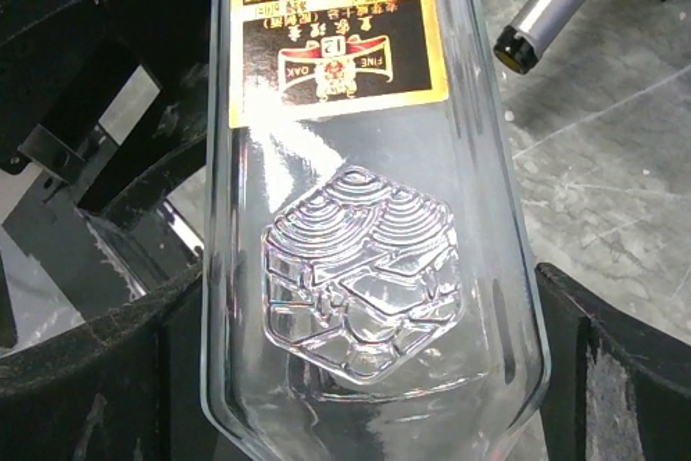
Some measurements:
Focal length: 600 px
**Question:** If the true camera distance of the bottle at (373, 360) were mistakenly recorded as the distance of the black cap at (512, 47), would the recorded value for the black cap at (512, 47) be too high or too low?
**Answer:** Too low.

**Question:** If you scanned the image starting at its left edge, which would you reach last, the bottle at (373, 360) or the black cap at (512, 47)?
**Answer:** The black cap.

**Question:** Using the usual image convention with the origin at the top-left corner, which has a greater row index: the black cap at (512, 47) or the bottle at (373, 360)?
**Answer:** The bottle.

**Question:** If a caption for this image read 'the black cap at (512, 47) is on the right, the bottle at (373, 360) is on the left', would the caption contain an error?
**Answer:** No.

